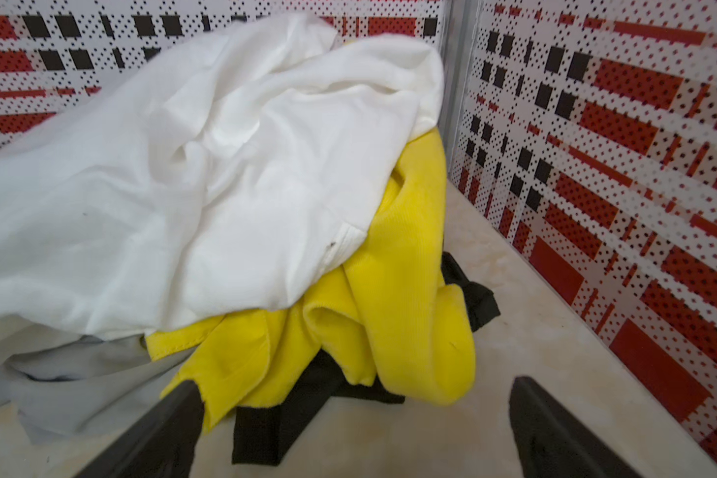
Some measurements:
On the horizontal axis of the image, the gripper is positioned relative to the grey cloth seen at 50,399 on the right.
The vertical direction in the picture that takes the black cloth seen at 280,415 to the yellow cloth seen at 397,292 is up.
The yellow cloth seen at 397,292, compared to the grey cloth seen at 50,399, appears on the right side in the image.
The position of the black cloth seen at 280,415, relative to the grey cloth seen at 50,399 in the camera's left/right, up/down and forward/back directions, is 13.1 cm right, 1.4 cm down and 0.9 cm forward.
